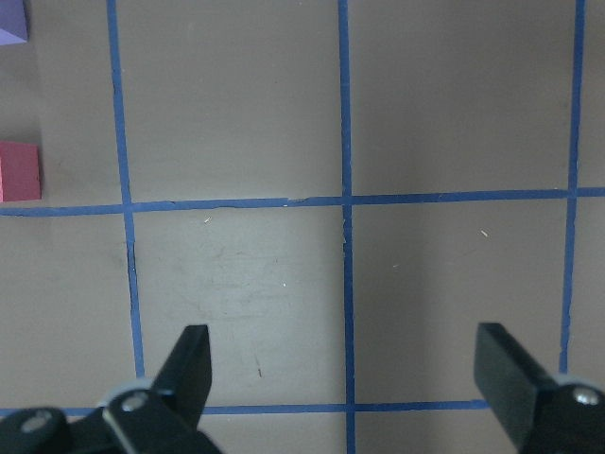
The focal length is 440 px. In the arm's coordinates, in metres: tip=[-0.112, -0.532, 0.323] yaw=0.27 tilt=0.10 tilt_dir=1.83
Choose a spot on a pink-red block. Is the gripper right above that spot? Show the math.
Pink-red block: pixel (20, 172)
Going straight down, the gripper lands at: (327, 230)
Error right in the picture ≈ -0.317 m
Error up in the picture ≈ 0.067 m
Picture right, in the arm's axes = (cos(yaw), sin(yaw)) = (cos(0.27), sin(0.27)) = (0.964, 0.267)
Picture up, in the arm's axes = (-sin(yaw), cos(yaw)) = (-0.267, 0.964)
Move = error right × picture right + error up × picture up = -0.317 × (0.964, 0.267) + 0.067 × (-0.267, 0.964) = (-0.323, -0.020) m
Target = tip + move = (-0.112, -0.532) + (-0.323, -0.020) = (-0.435, -0.552) m
Distance to move = √((-0.323)² + (-0.020)²) = 0.324 m
Lined up (within 0.02 m)? 0.324 ≥ 0.02, so no
